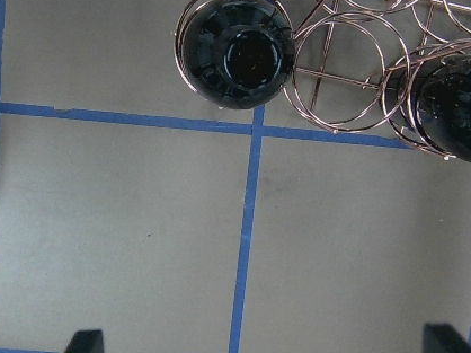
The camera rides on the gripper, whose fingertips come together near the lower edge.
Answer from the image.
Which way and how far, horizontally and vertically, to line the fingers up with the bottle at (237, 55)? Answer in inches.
It needs 0.2 in to the left and 3.6 in up.
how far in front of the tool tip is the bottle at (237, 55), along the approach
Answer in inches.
Approximately 2.9 in.
